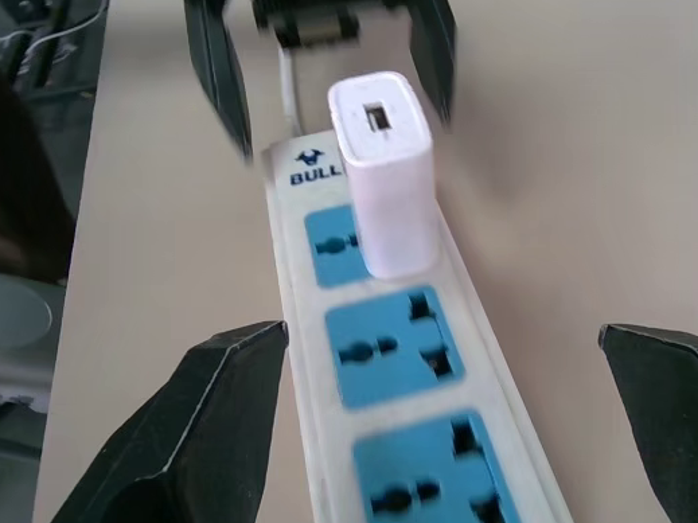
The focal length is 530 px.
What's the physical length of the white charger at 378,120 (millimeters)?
58
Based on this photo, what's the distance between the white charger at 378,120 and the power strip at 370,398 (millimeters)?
72
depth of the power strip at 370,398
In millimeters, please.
138
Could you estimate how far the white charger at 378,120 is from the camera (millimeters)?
137
